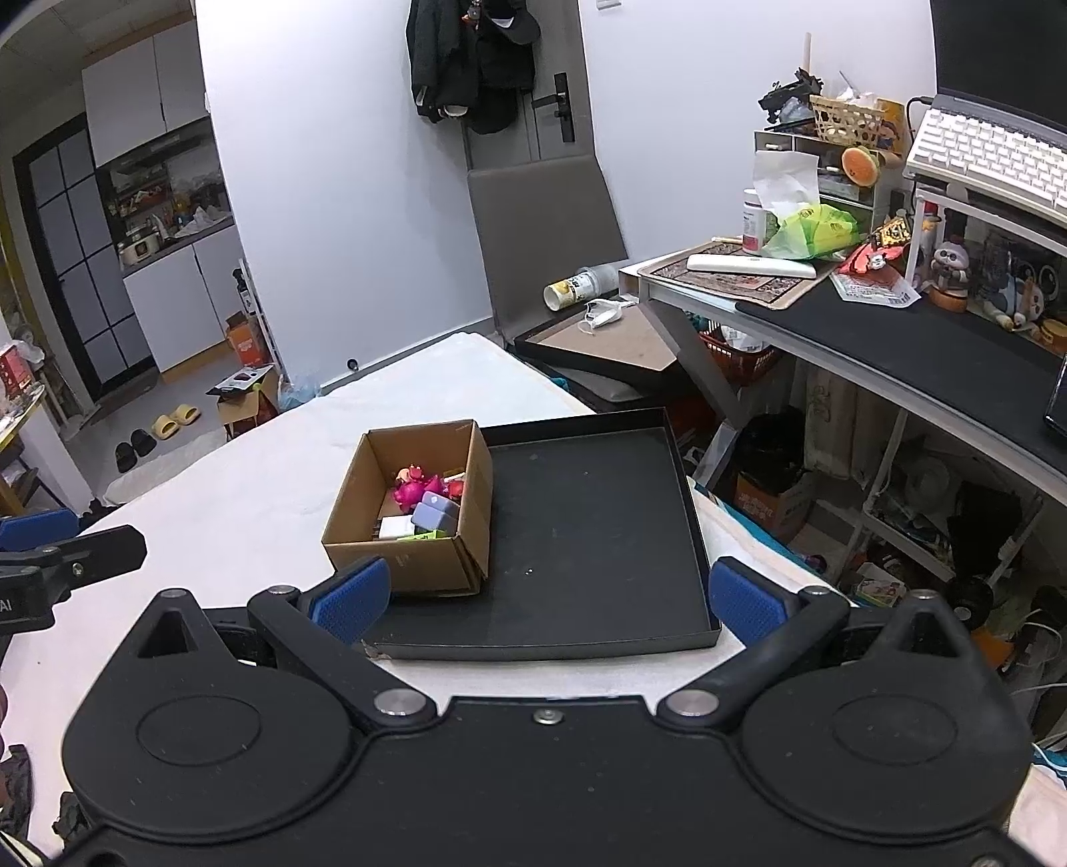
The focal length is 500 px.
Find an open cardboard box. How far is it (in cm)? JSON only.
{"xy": [407, 554], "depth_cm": 46.0}
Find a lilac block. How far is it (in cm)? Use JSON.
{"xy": [435, 515], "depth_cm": 54.2}
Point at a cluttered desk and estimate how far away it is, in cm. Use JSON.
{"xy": [901, 334], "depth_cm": 40.7}
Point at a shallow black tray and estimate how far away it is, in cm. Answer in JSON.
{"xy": [601, 534], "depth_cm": 54.9}
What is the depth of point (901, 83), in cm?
44.8
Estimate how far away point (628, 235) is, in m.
1.19
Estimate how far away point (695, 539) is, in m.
0.51
